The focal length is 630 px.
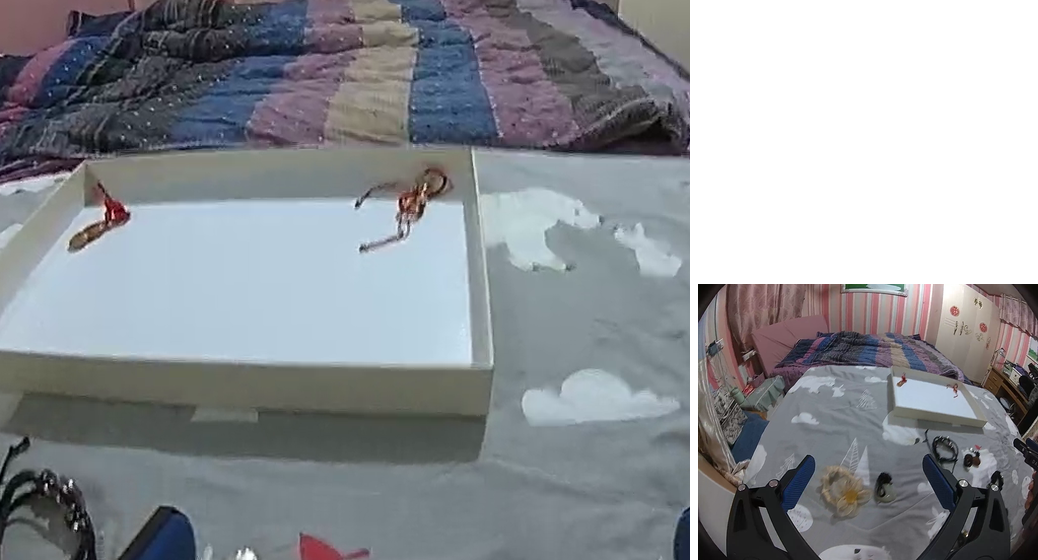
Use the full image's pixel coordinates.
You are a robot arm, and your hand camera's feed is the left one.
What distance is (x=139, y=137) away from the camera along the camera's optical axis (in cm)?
124.9

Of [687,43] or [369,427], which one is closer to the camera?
[369,427]

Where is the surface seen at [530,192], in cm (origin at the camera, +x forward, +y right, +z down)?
(46.8, 14.3, -7.0)

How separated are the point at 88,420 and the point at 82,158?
109.4cm

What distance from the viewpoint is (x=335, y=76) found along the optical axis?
1418mm

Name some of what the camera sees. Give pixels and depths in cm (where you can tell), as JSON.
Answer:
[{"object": "red-tasselled charm", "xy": [110, 220], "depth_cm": 47.1}, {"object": "red cord", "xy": [415, 200]}, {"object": "black cord", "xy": [34, 535]}]

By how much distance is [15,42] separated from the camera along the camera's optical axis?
1964 millimetres

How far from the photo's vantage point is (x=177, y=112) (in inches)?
51.91

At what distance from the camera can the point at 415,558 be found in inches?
9.22

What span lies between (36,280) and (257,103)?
0.955m

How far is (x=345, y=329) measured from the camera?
1.164ft

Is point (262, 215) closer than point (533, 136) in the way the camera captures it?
Yes

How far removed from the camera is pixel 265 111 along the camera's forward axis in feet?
4.120

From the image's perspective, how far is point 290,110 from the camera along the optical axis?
124.7cm

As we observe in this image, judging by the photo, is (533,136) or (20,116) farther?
(20,116)

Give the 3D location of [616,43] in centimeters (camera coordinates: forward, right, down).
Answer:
(157.2, 74.7, -68.9)

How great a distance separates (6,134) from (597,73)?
1470 mm

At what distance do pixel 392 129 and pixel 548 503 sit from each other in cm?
97.0
